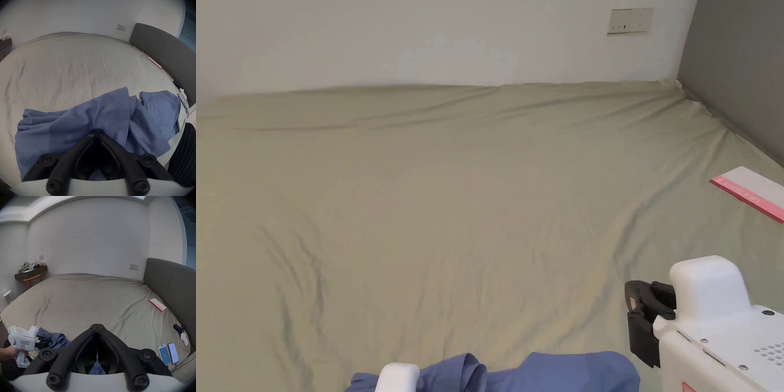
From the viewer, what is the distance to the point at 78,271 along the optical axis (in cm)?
144.4

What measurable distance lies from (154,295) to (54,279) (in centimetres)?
170.9

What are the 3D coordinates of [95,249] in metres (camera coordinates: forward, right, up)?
(1.192, -0.050, 0.823)

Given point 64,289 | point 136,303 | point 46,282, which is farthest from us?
point 46,282

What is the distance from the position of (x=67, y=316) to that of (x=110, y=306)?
0.356 meters

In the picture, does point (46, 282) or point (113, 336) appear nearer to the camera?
point (113, 336)

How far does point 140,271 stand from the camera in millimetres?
1260

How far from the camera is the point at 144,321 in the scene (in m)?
0.451

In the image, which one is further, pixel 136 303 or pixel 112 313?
pixel 136 303

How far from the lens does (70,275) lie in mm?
1325

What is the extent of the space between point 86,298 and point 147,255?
1.410 meters

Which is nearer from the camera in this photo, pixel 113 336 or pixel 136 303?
pixel 113 336

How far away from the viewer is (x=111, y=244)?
1.100 meters

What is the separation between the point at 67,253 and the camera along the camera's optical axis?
1273 mm

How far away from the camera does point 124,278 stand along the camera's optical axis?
1.307 metres

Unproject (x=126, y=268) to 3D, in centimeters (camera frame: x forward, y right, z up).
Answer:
(127.9, 54.2, 50.6)

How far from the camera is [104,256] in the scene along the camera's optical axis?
123.3 cm

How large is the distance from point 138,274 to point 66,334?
59.61 inches

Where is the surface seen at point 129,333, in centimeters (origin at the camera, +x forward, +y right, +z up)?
(37.5, 19.7, -24.7)

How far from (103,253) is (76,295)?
96.0 cm

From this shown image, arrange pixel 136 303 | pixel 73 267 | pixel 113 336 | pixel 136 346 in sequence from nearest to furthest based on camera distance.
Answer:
pixel 113 336 → pixel 136 346 → pixel 136 303 → pixel 73 267

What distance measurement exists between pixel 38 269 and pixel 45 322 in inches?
57.01

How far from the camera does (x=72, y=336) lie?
355mm
